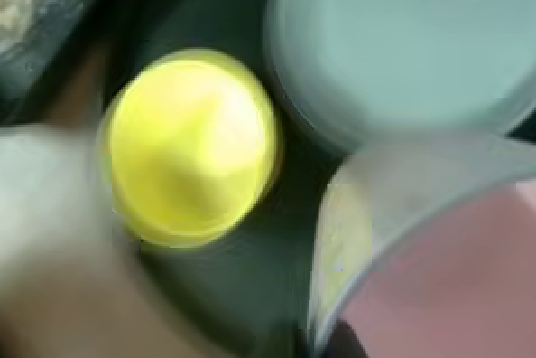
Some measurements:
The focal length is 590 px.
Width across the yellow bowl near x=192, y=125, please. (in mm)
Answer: 116 millimeters.
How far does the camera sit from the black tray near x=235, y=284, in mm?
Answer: 406 millimeters.
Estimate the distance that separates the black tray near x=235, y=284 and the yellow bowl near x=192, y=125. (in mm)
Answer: 117 millimeters.
